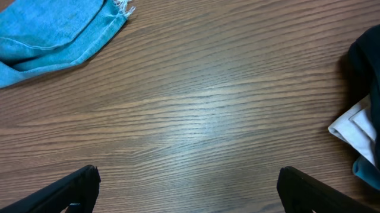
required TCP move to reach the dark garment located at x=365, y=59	right 0.182 metres, up 0.033 metres, forward 0.128 metres
